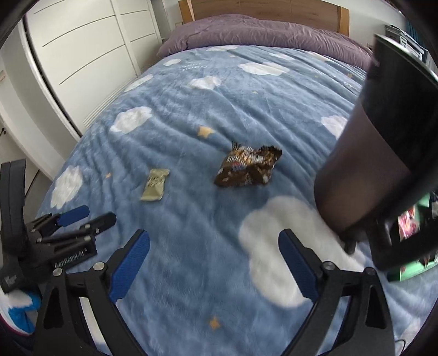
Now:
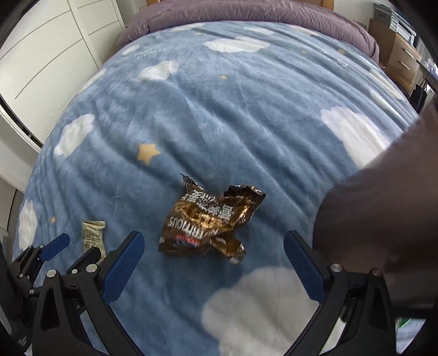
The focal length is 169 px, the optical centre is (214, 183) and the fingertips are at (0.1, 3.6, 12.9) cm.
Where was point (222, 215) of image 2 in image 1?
[257, 160]
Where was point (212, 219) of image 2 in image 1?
[252, 160]
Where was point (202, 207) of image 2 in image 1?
[247, 153]
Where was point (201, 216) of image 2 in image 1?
[246, 157]
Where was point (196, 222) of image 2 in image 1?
[243, 159]
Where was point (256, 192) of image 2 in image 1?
[277, 149]
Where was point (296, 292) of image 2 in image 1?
[305, 215]
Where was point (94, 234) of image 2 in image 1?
[159, 177]
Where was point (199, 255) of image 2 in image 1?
[241, 185]
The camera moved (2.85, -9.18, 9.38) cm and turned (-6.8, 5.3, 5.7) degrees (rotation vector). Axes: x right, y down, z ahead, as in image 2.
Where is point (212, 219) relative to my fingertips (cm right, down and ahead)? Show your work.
In image 1: (252, 160)
Lens distortion: small
Without the rotation = (252, 160) rotated by (6.8, -5.3, -5.7) degrees = (233, 137)
Parallax in y = 137 - 219 = -82 px
Pixels from centre = 137 - 183 = -46 px
Depth = (focal length * move down - pixels from centre * move ahead) / parallax = (169 * (-9.18) - (-46) * 9.38) / (-82) = (-1551.42 - (-431.48)) / (-82) = -1119.94 / (-82) = 13.7 cm
Right of the camera = (x - centre x) * depth / focal length = (212 - 214) * 13.7 / 169 = -0.2 cm
Down from the camera = (y - centre y) * depth / focal length = (219 - 183) * 13.7 / 169 = 2.9 cm
From the fingertips = (right, down, depth) - fingertips = (-0.2, 2.9, 13.7) - (0.1, 3.6, 12.9) = (-0.3, -0.7, 0.8) cm
Is that point where the fingertips would close? maybe
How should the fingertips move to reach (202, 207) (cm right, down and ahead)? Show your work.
In image 1: (247, 153)
Lens distortion: small
Without the rotation = (247, 153) rotated by (6.8, -5.3, -5.7) degrees = (228, 130)
Parallax in y = 130 - 207 = -77 px
Pixels from centre = 130 - 183 = -53 px
Depth = (focal length * move down - pixels from centre * move ahead) / parallax = (169 * (-9.18) - (-53) * 9.38) / (-77) = (-1551.42 - (-497.14)) / (-77) = -1054.28 / (-77) = 13.7 cm
Right of the camera = (x - centre x) * depth / focal length = (202 - 214) * 13.7 / 169 = -1.0 cm
Down from the camera = (y - centre y) * depth / focal length = (207 - 183) * 13.7 / 169 = 1.9 cm
From the fingertips = (right, down, depth) - fingertips = (-1.0, 1.9, 13.7) - (0.1, 3.6, 12.9) = (-1.1, -1.7, 0.8) cm
Is that point where the fingertips would close? maybe
